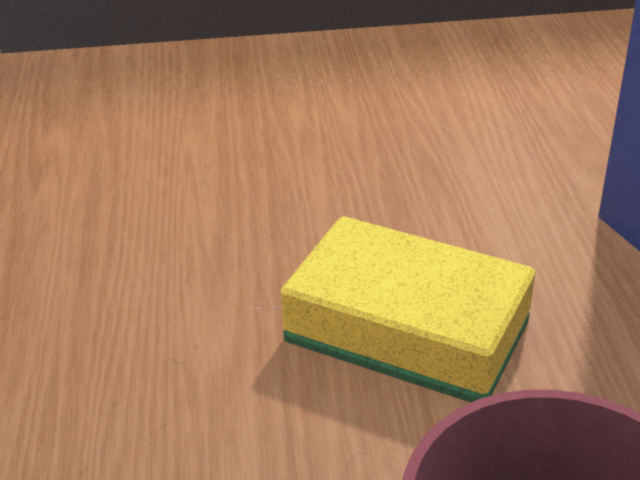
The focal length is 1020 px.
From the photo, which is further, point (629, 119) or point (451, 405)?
point (629, 119)

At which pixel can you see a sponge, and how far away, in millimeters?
[409,308], 418 millimeters

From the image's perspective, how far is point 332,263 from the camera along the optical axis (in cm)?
44.3

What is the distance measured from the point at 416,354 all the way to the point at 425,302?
2.2 cm

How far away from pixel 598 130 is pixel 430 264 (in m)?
0.20

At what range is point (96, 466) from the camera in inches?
15.50

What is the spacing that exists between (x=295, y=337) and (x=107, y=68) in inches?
11.67

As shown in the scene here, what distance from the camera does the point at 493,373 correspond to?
0.41 meters

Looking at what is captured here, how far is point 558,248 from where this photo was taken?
1.635ft

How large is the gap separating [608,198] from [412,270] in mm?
129

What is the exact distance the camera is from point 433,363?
41.2 centimetres

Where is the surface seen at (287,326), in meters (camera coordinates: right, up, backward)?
(-0.014, -0.037, -0.440)

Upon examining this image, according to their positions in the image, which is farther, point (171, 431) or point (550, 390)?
point (171, 431)

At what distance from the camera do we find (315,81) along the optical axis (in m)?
0.64

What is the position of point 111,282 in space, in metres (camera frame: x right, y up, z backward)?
(-0.099, -0.020, -0.484)

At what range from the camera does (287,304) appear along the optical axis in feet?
1.42

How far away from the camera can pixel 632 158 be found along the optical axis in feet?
1.58

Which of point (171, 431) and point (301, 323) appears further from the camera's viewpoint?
point (301, 323)
